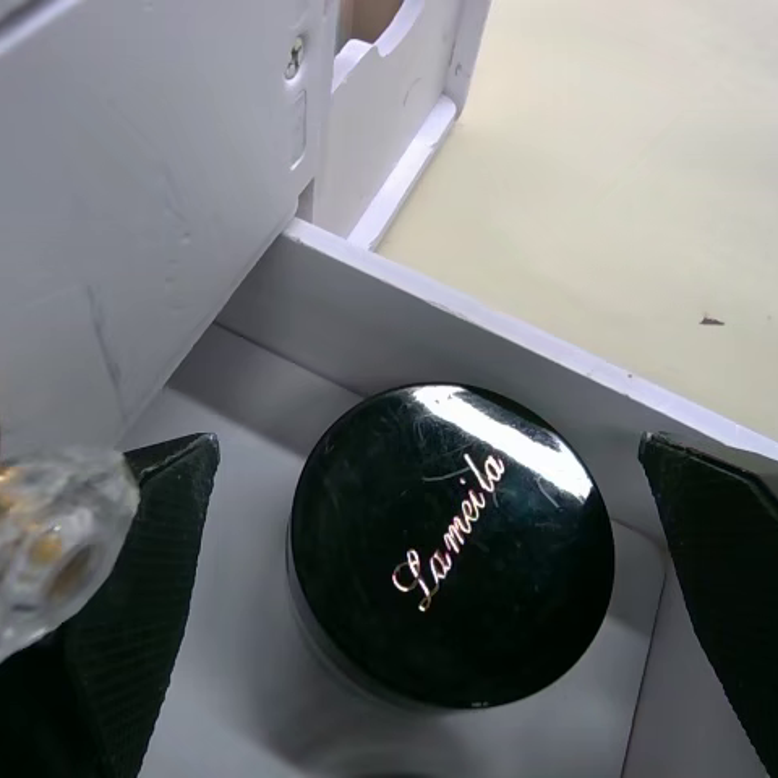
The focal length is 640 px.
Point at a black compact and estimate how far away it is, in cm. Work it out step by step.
Location: (449, 550)
Opposite edges: (289, 546), (613, 546)
Size in the image = 613 - 289 = 324 px
Real size ≈ 4.6 cm
Distance = focal length * real size / size in the image = 640 * 4.6 / 324 = 9.1 cm
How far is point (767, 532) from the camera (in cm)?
6.8
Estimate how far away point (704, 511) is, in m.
0.08
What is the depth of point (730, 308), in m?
0.18
